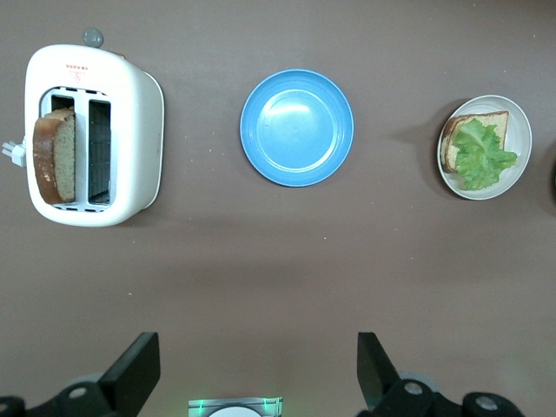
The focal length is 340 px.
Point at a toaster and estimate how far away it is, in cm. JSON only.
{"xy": [130, 130], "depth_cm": 42.0}
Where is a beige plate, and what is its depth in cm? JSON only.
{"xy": [519, 130], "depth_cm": 65.0}
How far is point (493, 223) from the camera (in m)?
0.705
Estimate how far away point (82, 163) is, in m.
0.419
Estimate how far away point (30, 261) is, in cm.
58.6
